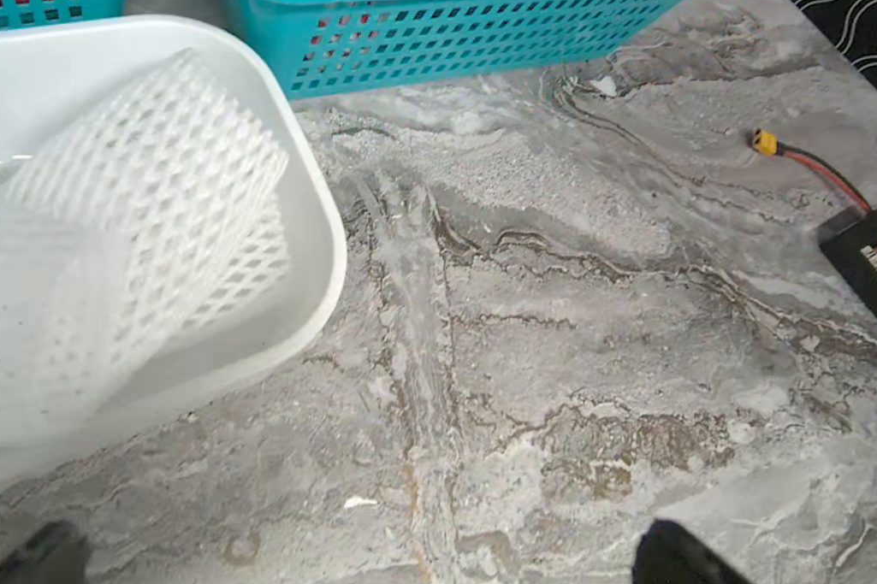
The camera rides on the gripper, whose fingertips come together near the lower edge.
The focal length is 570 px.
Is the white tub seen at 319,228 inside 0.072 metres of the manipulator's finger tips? No
